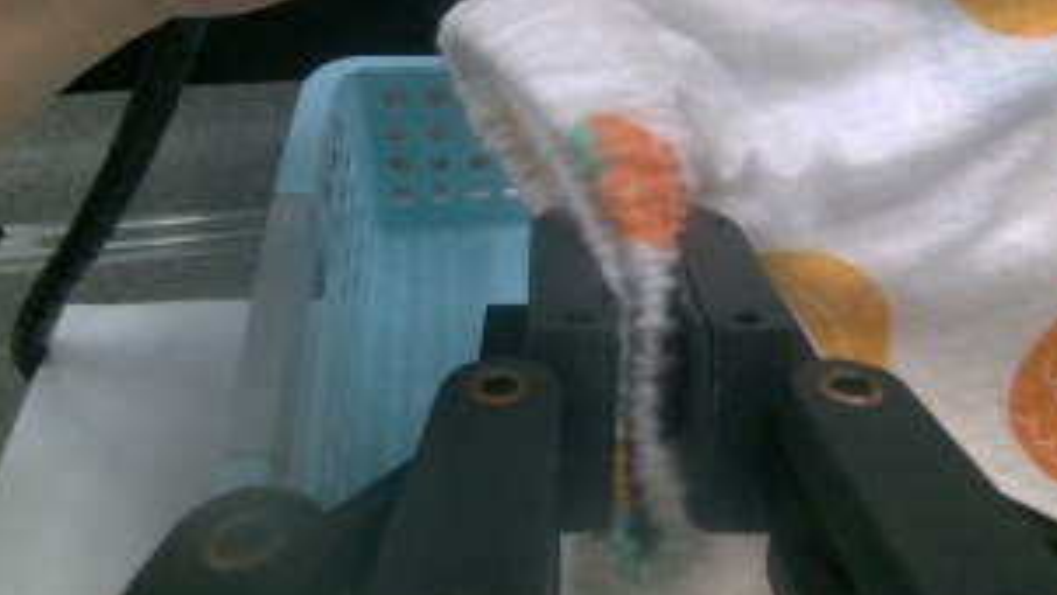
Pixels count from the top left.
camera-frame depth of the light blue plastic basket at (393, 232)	31.2 centimetres
